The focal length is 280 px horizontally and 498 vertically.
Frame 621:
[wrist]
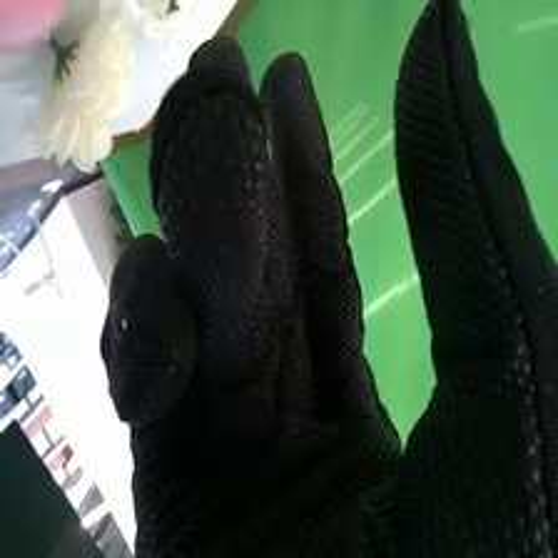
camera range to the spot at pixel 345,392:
0.10 m
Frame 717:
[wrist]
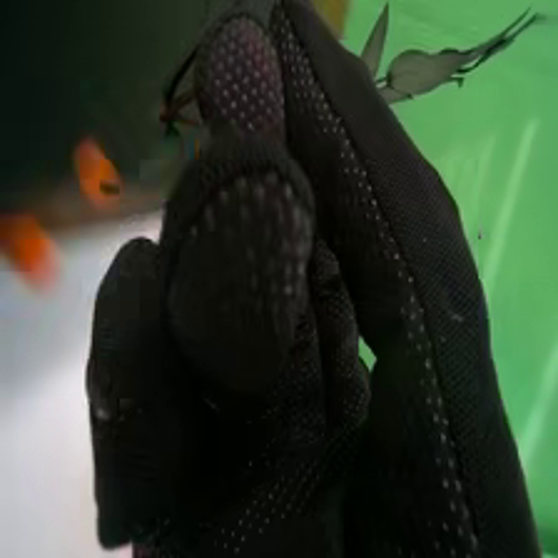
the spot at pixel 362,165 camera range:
0.06 m
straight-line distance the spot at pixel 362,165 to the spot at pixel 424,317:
0.02 m
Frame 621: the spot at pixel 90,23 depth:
0.17 m
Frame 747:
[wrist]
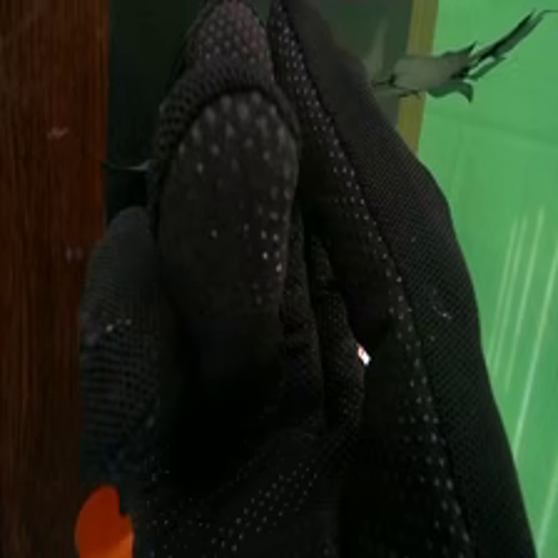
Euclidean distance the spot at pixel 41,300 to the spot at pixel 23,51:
0.03 m
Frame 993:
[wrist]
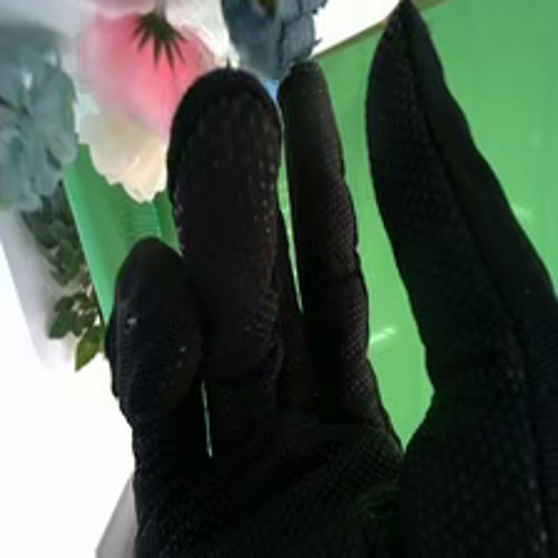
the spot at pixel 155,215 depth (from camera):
0.90 m
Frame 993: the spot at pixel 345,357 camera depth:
0.11 m
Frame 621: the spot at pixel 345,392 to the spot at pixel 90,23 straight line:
0.19 m
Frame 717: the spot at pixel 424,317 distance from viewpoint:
0.06 m
